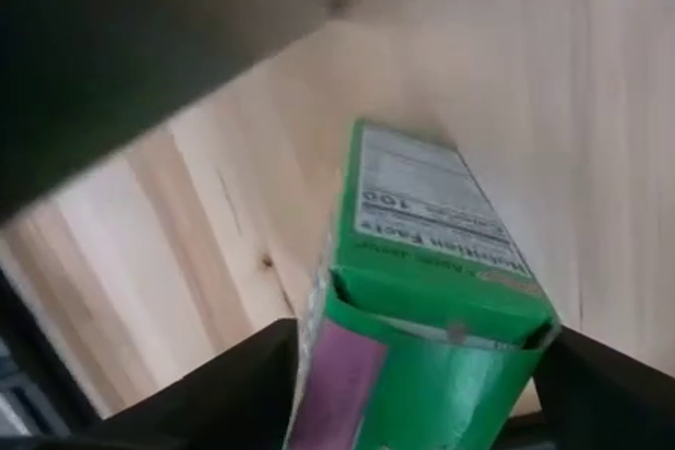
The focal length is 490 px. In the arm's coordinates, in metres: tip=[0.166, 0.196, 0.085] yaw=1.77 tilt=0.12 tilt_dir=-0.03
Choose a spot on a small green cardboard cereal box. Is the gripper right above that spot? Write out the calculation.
Small green cardboard cereal box: pixel (431, 324)
Going straight down, the gripper lands at: (421, 343)
Error right in the image ≈ 0.000 m
Error up in the image ≈ 0.019 m
Image right, in the arm's axes = (cos(yaw), sin(yaw)) = (cos(1.77), sin(1.77)) = (-0.198, 0.980)
Image up, in the arm's axes = (-sin(yaw), cos(yaw)) = (-0.980, -0.198)
Move = error right × image right + error up × image up = 0.000 × (-0.198, 0.980) + 0.019 × (-0.980, -0.198) = (-0.019, -0.004) m
New position = tip + move = (0.166, 0.196) + (-0.019, -0.004) = (0.147, 0.192) m
Distance to move = √((-0.019)² + (-0.004)²) = 0.019 m
Lined up (within 0.02 m)? 0.019 < 0.02, so yes
